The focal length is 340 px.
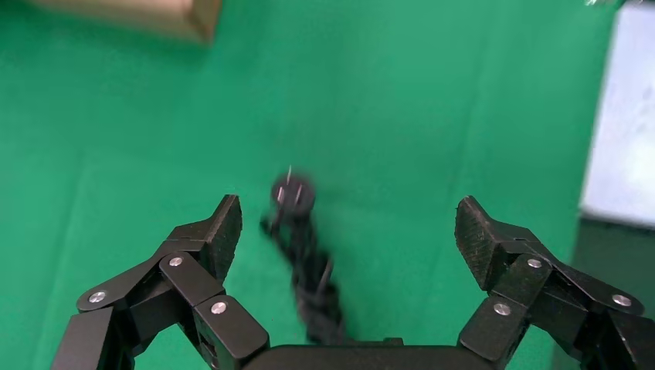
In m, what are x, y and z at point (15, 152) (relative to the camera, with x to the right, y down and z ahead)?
(-0.306, -0.036, 0.325)

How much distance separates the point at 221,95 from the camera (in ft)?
1.031

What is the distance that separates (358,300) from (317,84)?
0.665 ft

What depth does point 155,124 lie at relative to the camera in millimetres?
315

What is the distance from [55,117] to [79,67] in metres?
0.055

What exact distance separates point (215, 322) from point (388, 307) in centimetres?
25.1

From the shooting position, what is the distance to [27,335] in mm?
315

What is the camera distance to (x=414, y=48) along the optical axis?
0.310m

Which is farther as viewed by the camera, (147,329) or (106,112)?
(106,112)

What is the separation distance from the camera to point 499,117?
1.005ft

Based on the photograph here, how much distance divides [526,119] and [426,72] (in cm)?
10.0

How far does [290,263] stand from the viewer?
30.5cm

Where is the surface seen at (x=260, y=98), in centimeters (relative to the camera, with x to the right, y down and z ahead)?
(-6.3, -8.5, 31.3)

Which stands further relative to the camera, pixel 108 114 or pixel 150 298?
pixel 108 114

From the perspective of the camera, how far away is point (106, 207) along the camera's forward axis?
316 millimetres

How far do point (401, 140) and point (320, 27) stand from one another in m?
0.130

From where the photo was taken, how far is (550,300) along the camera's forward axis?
3.94 inches

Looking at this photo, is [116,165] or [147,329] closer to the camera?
[147,329]

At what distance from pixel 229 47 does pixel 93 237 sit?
22.1 cm

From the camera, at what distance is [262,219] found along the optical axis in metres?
0.309

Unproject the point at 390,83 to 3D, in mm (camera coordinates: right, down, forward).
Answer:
(57, -97, 310)
